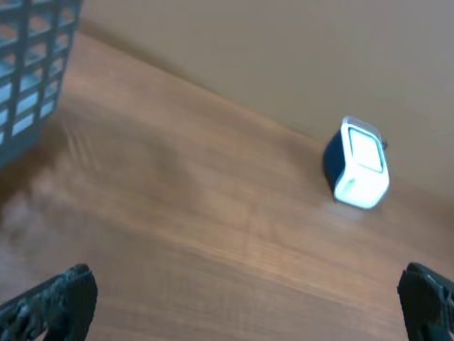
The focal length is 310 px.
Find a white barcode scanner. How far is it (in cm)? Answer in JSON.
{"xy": [355, 165], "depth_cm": 48.4}
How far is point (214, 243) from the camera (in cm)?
32.1
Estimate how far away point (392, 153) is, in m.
0.666
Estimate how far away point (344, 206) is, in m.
0.498
